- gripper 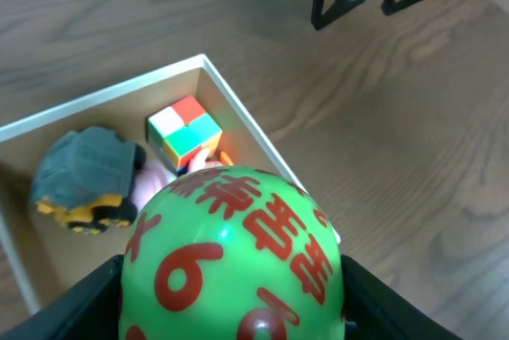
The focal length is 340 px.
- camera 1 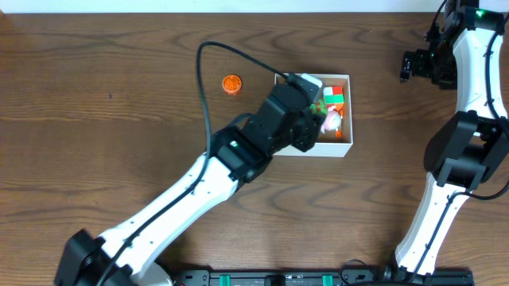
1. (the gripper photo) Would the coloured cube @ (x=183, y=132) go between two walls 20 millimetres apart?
nope
